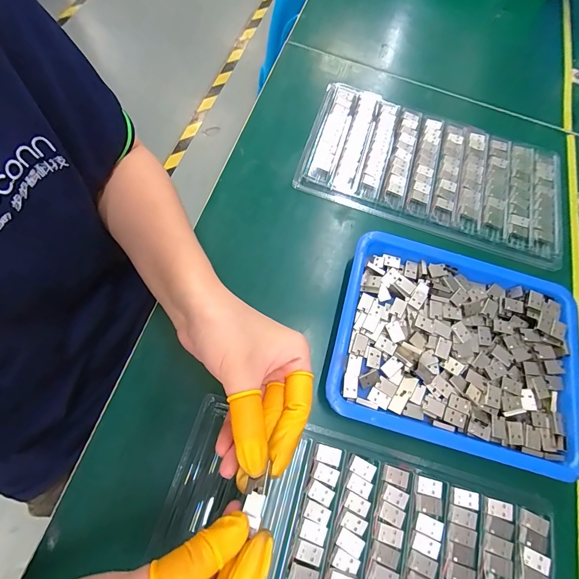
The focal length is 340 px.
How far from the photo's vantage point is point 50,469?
37.5 cm

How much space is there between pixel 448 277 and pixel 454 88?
0.30m

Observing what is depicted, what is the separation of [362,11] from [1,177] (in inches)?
22.96

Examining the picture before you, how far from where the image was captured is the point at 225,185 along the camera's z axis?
35.7cm

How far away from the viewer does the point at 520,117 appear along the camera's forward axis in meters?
0.45

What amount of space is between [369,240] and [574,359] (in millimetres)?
209

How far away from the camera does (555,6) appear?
0.53 m

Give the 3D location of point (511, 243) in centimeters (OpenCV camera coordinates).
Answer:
(23.8, -4.9, 36.5)

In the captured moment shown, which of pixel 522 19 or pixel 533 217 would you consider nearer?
pixel 533 217

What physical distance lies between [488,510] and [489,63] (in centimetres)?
54.1

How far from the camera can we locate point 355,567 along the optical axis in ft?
0.80

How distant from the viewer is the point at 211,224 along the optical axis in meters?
0.34

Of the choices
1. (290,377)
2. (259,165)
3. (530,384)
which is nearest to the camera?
(290,377)

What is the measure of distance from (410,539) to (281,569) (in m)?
0.10

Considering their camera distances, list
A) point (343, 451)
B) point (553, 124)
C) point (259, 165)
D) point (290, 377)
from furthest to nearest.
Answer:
point (553, 124)
point (259, 165)
point (343, 451)
point (290, 377)

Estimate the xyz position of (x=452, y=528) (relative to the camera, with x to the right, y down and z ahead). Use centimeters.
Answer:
(12.4, 18.2, 26.0)

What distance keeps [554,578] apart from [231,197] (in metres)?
0.41

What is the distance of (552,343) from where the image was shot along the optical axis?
0.31m

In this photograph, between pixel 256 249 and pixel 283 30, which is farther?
pixel 283 30

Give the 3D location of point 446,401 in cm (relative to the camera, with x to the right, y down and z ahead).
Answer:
(13.3, 9.5, 29.1)

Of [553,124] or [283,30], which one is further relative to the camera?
[283,30]

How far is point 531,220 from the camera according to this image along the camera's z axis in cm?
37.5

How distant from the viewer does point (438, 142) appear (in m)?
0.40
